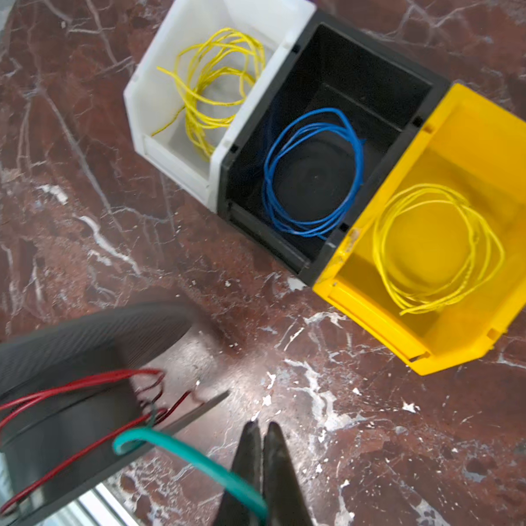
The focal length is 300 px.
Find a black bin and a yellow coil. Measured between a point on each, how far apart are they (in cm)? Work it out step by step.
Black bin: pixel (340, 70), depth ≈ 27.2 cm
Yellow coil: pixel (416, 302), depth ≈ 27.9 cm
Gap across the image ≈ 21.4 cm
Depth gap = 27.9 - 27.2 = 0.7 cm
Straight-line distance = √(gap across the image² + depth gap²) = √(21.4² + 0.7²) = 21.4 cm
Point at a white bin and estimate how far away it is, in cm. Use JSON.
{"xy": [273, 20], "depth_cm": 26.9}
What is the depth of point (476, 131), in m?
0.224
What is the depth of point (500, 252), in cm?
24.8
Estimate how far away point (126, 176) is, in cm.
37.3
